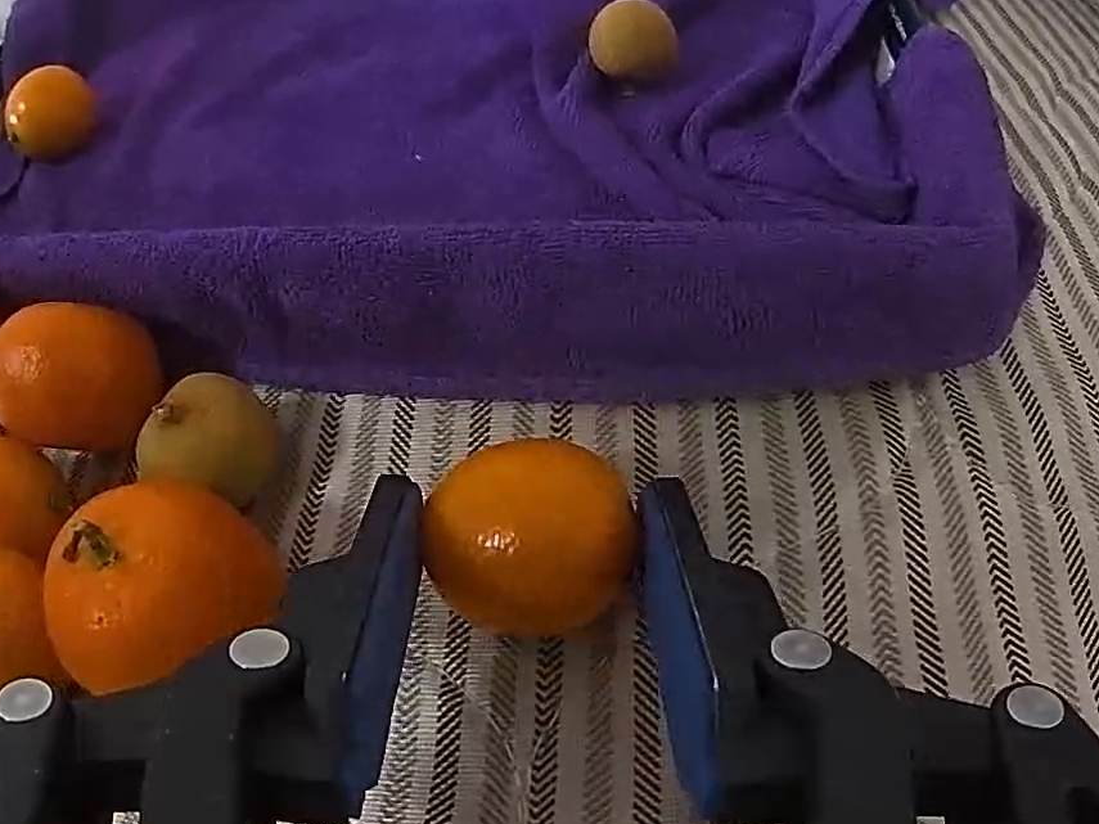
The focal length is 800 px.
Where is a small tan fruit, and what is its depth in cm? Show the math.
Location: (634, 41)
Endpoints: (588, 39), (678, 39)
Apparent span = 678 - 588 = 90 px
True span: about 2.4 cm
Distance = focal length * true span / apparent span = 800 * 2.4 / 90 = 21.3 cm
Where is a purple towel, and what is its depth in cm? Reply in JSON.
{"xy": [387, 144], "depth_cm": 21.0}
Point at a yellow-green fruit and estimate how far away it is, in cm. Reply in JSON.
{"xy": [207, 440], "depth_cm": 13.4}
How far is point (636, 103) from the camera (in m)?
0.199
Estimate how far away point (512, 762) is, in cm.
10.7
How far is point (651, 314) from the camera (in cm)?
13.4
